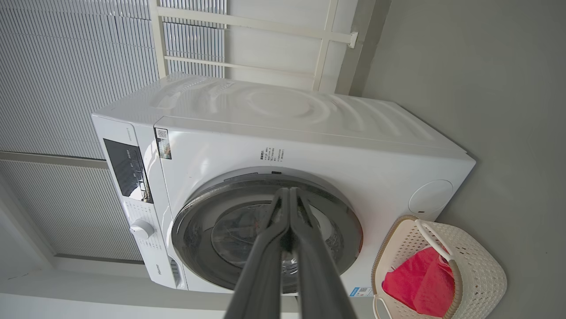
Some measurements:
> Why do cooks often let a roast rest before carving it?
Resting helps the meat hold on to more of its juices when it is cut.
> Say whether the white front-loading washing machine at (310, 133) is located less than 10 inches from the camera that shot this.
No
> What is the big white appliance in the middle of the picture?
It is a front-loading washing machine.
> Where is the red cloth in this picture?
The red cloth is inside the white basket.
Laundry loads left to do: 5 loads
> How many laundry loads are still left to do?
There are 5 loads left to do.
> what is distance of the surface at (502, 216) to the camera
[inches]
16.6
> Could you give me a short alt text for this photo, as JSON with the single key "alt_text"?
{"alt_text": "A sideways view of a white washing machine beside a laundry basket, with a dark gripper in front"}
> The white railing at (265, 25) is how far from the camera, in inches?
43.3
